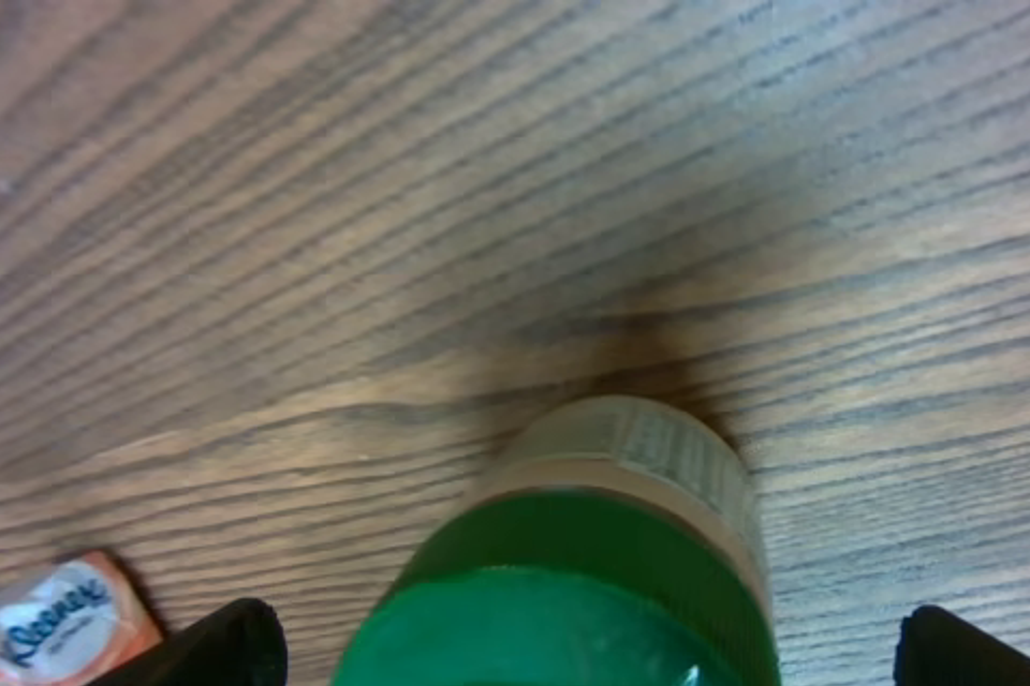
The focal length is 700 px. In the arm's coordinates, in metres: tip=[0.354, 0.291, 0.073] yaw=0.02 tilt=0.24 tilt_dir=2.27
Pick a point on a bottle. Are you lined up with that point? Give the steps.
Bottle: pixel (561, 652)
Spot straight below the gripper: (593, 638)
Offset right in the picture ≈ -0.002 m
Offset up in the picture ≈ 0.004 m
Picture right, in the arm's axes = (cos(yaw), sin(yaw)) = (cos(0.02), sin(0.02)) = (1.000, 0.020)
Picture up, in the arm's axes = (-sin(yaw), cos(yaw)) = (-0.020, 1.000)
Move = offset right * picture right + offset up * picture up = -0.002 * (1.000, 0.020) + 0.004 * (-0.020, 1.000) = (-0.002, 0.004) m
Goal = tip + move = (0.354, 0.291) + (-0.002, 0.004) = (0.352, 0.295) m
Length of the move = sqrt((-0.002)^2 + 0.004^2) = 0.004 m
Lined up (within 0.02 m)? 0.004 < 0.02, so yes
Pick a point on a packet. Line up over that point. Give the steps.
Packet: pixel (59, 629)
Spot straight below the gripper: (593, 638)
Offset right in the picture ≈ -0.149 m
Offset up in the picture ≈ -0.050 m
Picture right, in the arm's axes = (cos(yaw), sin(yaw)) = (cos(0.02), sin(0.02)) = (1.000, 0.020)
Picture up, in the arm's axes = (-sin(yaw), cos(yaw)) = (-0.020, 1.000)
Move = offset right * picture right + offset up * picture up = -0.149 * (1.000, 0.020) + (-0.050) * (-0.020, 1.000) = (-0.148, -0.053) m
Goal = tip + move = (0.354, 0.291) + (-0.148, -0.053) = (0.206, 0.238) m
Length of the move = sqrt((-0.148)^2 + (-0.053)^2) = 0.157 m
Lined up to begin with (within 0.02 m)? 0.157 >= 0.02, so no
